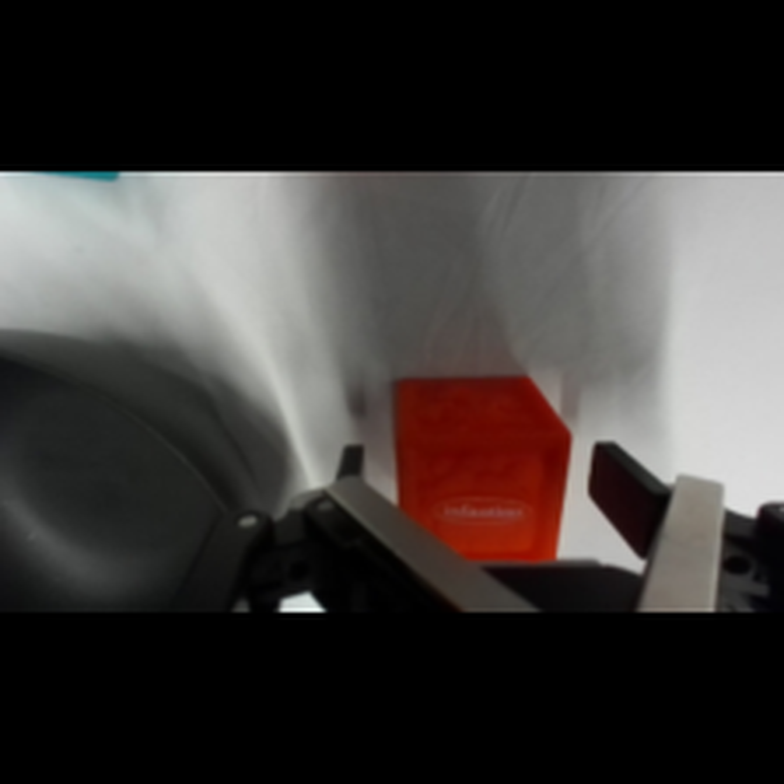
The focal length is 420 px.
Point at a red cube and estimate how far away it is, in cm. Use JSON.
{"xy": [481, 463], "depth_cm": 13.9}
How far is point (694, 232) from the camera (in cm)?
15.5
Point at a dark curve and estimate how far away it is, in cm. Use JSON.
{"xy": [106, 481], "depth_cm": 19.7}
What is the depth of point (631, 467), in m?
0.13
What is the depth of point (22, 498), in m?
0.20
